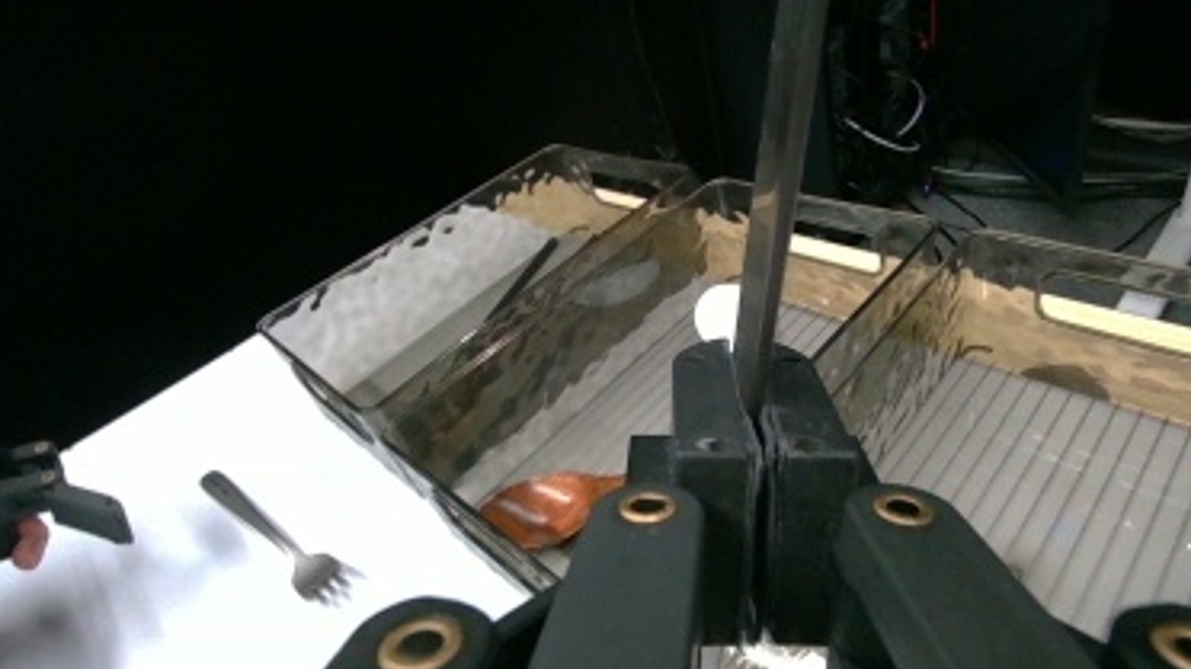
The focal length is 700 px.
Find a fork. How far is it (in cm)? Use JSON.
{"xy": [324, 574], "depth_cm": 36.7}
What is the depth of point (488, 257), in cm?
55.0
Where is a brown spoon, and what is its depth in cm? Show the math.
Location: (539, 507)
Endpoints: (545, 474), (566, 538)
Size in pixels = √((566 − 545)² + (538 − 474)²) = 67 px
Real size ≈ 3.4 cm
Depth = focal length × real size ÷ size in pixels = 700 × 3.4 ÷ 67 = 35.5 cm
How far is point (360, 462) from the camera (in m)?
0.433
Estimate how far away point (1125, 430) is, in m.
0.327
